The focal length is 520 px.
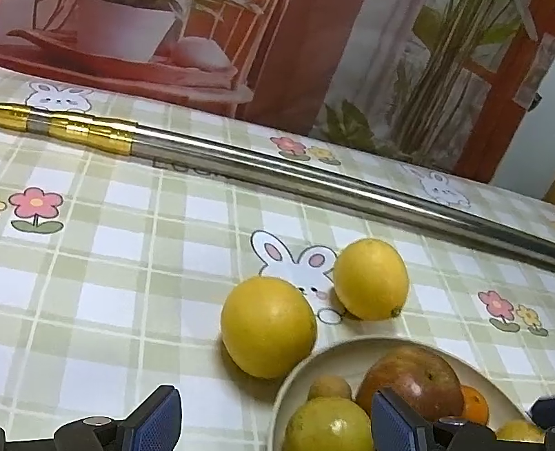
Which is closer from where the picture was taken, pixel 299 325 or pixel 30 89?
pixel 299 325

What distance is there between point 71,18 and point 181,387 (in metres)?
0.582

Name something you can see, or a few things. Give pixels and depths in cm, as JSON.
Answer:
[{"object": "cream plate", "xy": [283, 417], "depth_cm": 25.0}, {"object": "long metal pole", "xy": [283, 167], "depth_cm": 46.7}, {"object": "small brown fruit", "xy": [330, 387], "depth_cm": 26.5}, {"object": "green-yellow fruit", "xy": [327, 440], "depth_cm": 21.8}]

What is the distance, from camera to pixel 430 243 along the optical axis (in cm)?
49.9

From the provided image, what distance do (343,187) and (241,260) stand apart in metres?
0.147

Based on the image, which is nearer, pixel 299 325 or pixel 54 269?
pixel 299 325

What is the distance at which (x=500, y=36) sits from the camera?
30.49 inches

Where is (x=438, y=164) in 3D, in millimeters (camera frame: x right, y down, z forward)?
(293, -115, 907)

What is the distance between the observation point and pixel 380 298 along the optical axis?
1.115ft

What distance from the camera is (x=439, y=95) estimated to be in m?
0.826

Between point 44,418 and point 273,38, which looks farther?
point 273,38

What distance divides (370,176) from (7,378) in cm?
44.6

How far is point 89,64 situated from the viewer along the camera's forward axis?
687mm

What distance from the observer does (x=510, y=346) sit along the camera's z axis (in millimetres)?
406

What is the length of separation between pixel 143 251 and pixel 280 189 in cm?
16.8

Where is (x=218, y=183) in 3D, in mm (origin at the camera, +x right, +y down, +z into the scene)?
(-52, -38, 455)

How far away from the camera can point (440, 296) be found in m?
0.430

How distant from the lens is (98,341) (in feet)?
0.897
